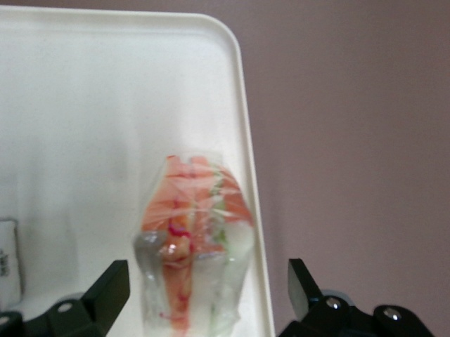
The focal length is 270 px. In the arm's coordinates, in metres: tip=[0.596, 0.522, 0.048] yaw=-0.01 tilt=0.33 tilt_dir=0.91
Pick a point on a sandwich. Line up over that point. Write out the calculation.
Sandwich: at (193, 246)
Going straight down, the gripper lands at: (211, 261)
Gap right in the image ≈ -0.012 m
Gap up in the image ≈ 0.012 m
Image right, in the arm's axes = (cos(yaw), sin(yaw)) = (cos(-0.01), sin(-0.01)) = (1.000, -0.010)
Image up, in the arm's axes = (-sin(yaw), cos(yaw)) = (0.010, 1.000)
Move = gap right · image right + gap up · image up = -0.012 · (1.000, -0.010) + 0.012 · (0.010, 1.000) = (-0.012, 0.012) m
Target = tip + move = (0.596, 0.522) + (-0.012, 0.012) = (0.584, 0.534) m
Distance to move = √((-0.012)² + 0.012²) = 0.017 m
Already lined up (within 0.02 m)? 0.017 < 0.02, so yes
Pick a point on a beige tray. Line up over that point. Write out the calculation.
Beige tray: at (84, 105)
Going straight down, the gripper lands at: (211, 261)
Gap right in the image ≈ -0.088 m
Gap up in the image ≈ 0.107 m
Image right, in the arm's axes = (cos(yaw), sin(yaw)) = (cos(-0.01), sin(-0.01)) = (1.000, -0.010)
Image up, in the arm's axes = (-sin(yaw), cos(yaw)) = (0.010, 1.000)
Move = gap right · image right + gap up · image up = -0.088 · (1.000, -0.010) + 0.107 · (0.010, 1.000) = (-0.087, 0.108) m
Target = tip + move = (0.596, 0.522) + (-0.087, 0.108) = (0.509, 0.630) m
Distance to move = √((-0.087)² + 0.108²) = 0.139 m
Already lined up (within 0.02 m)? 0.139 ≥ 0.02, so no
